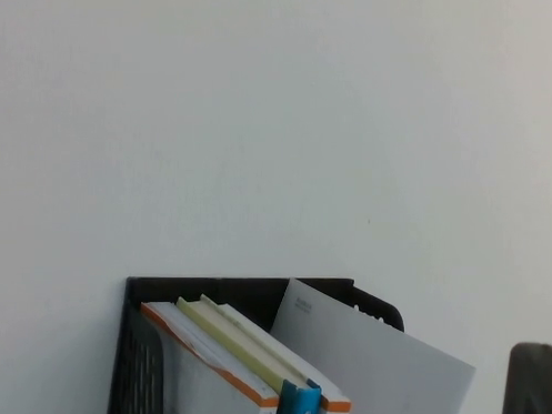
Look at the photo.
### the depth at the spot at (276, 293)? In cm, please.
63.6 centimeters

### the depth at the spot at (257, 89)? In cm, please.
58.5 centimeters

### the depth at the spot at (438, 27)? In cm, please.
67.4 centimeters

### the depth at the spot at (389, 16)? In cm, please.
64.0 centimeters

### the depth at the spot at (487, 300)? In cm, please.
82.2 centimeters

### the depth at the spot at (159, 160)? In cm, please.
55.3 centimeters

